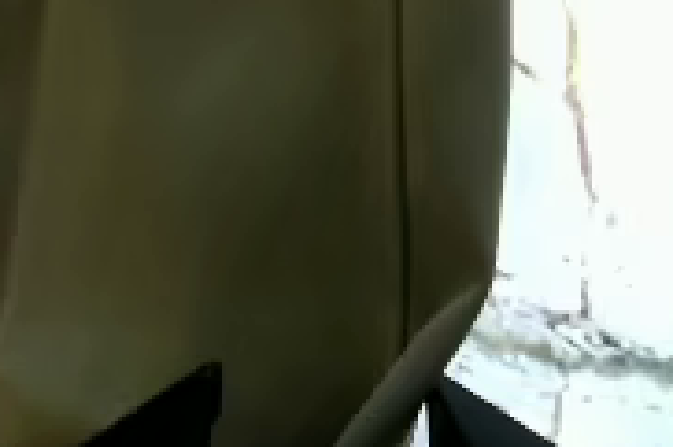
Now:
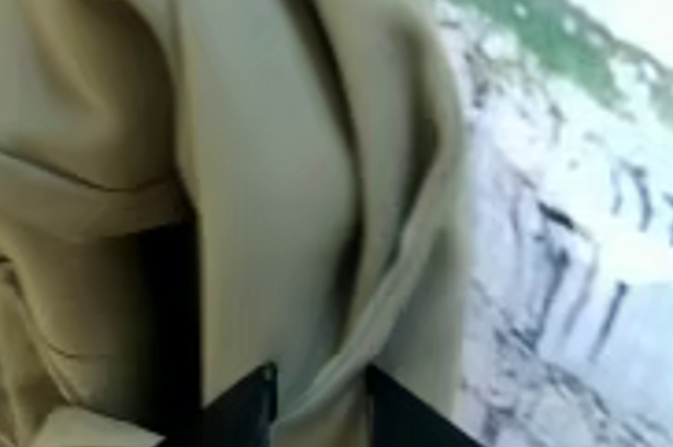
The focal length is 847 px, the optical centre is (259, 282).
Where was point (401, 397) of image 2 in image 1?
on the gripper
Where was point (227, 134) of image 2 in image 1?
out of view
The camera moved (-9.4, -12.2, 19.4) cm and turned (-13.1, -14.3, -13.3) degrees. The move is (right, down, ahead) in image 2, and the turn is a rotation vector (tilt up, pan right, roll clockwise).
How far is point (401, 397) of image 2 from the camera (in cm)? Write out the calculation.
In image 1: it moves with the camera, so can't triangulate
Estimated depth ≈ 14.7 cm
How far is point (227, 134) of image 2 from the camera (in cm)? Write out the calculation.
In image 1: out of view, so can't triangulate
Estimated depth ≈ 14.4 cm
